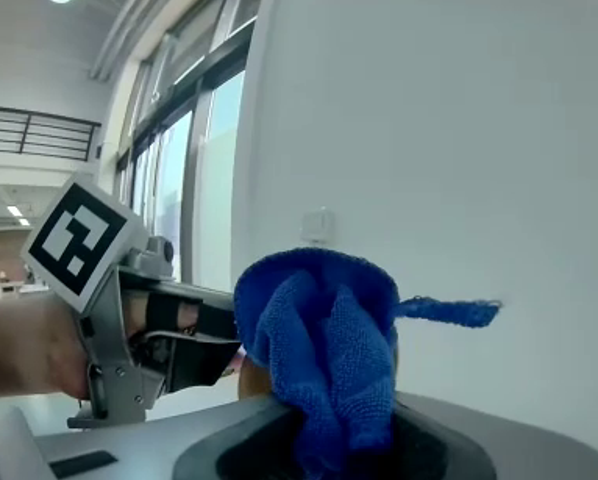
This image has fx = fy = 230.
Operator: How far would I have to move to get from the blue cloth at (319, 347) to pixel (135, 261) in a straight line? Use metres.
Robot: About 0.127m
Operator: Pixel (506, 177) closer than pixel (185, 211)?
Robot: Yes
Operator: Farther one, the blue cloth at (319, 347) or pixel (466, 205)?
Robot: Pixel (466, 205)
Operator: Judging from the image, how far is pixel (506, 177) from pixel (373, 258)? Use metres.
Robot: About 0.359m
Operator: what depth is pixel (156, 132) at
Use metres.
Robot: About 2.242m
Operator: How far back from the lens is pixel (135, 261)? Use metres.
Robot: About 0.139m
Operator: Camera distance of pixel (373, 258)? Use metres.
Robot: About 0.560m
